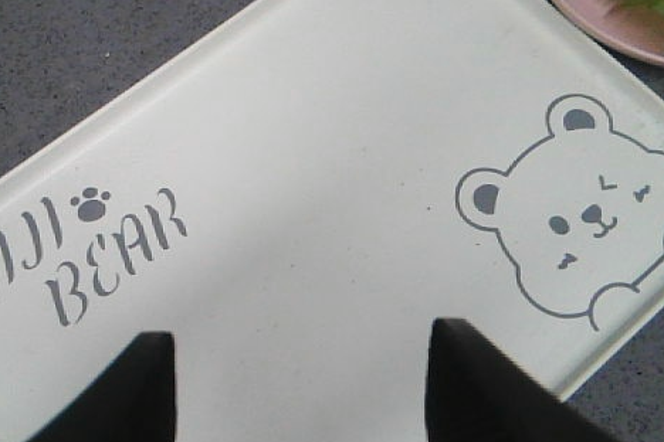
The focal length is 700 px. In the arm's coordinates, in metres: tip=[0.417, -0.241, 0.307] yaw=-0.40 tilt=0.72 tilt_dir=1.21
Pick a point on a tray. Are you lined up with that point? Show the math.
Tray: at (396, 146)
Where the gripper would land if it went straight down: (299, 418)
Offset right in the image ≈ 0.052 m
Offset up in the image ≈ 0.141 m
Image right, in the arm's axes = (cos(yaw), sin(yaw)) = (cos(-0.40), sin(-0.40)) = (0.921, -0.389)
Image up, in the arm's axes = (-sin(yaw), cos(yaw)) = (0.389, 0.921)
Move = offset right · image right + offset up · image up = 0.052 · (0.921, -0.389) + 0.141 · (0.389, 0.921) = (0.103, 0.110) m
Target = tip + move = (0.417, -0.241) + (0.103, 0.110) = (0.520, -0.131) m
Length of the move = √(0.103² + 0.110²) = 0.151 m
Lined up (within 0.02 m)? 0.151 ≥ 0.02, so no
